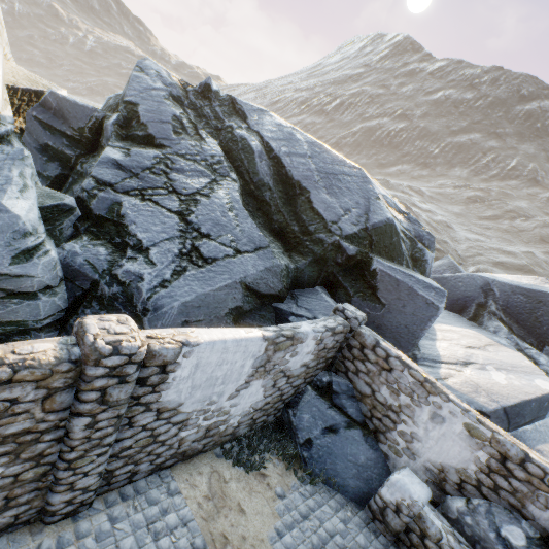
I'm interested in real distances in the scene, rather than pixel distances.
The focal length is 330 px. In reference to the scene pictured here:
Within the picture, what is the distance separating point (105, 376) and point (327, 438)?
576 centimetres

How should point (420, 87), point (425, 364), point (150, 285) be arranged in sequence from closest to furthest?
point (150, 285)
point (425, 364)
point (420, 87)

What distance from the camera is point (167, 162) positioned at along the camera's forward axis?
10.1m

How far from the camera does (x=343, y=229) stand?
1068 cm

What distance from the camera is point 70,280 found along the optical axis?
303 inches

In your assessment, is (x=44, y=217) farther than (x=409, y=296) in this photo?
No

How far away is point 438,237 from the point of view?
3324 centimetres

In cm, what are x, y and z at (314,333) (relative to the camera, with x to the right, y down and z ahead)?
(84, 126, 712)

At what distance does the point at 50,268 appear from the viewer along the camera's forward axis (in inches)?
267

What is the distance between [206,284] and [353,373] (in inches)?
165

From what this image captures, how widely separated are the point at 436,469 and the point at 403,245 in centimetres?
789

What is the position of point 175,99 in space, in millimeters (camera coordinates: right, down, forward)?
(-3783, -6635, 12352)

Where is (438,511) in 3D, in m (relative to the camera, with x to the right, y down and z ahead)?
(3.34, 4.87, 6.96)

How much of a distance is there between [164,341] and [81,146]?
1152cm

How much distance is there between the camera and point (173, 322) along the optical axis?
7245mm

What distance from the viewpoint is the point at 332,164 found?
1258 centimetres

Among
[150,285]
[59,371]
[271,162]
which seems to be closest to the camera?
[59,371]

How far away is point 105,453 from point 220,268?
15.3 ft

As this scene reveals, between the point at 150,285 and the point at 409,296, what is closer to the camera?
the point at 150,285

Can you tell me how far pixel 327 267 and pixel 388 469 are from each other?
18.2 ft

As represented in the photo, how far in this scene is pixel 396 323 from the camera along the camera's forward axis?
10.2m

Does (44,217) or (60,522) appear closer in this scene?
(60,522)

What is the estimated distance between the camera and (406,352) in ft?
33.7
